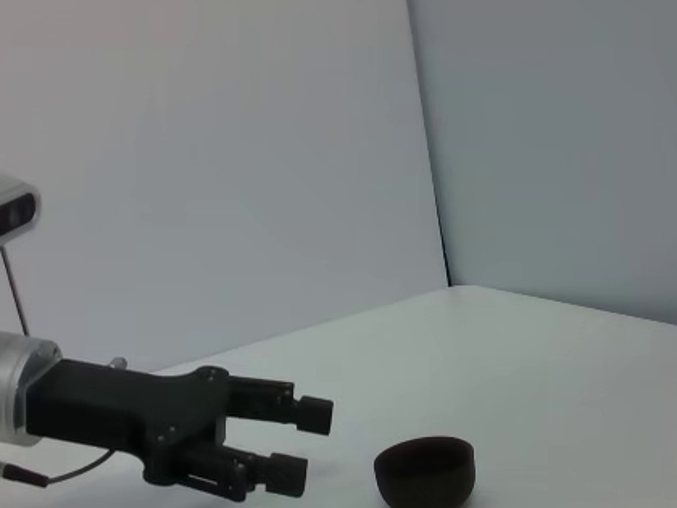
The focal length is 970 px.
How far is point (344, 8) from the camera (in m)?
0.875
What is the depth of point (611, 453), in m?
0.525
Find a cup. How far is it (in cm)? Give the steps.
Pixel: (426, 478)
Endpoints: (376, 479), (474, 479)
Size in pixels = 474 - 376 = 98 px
Actual size ≈ 4.9 cm
Distance = focal length × actual size / size in pixels = 970 × 4.9 / 98 = 48.5 cm
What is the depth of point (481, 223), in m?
0.915
